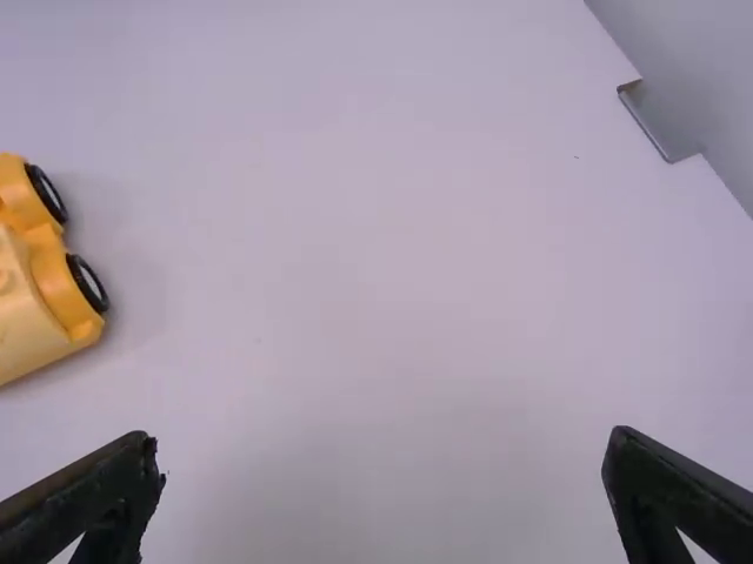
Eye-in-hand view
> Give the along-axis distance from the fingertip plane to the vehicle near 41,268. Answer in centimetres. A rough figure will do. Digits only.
9
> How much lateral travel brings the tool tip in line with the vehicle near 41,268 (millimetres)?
128 to the left
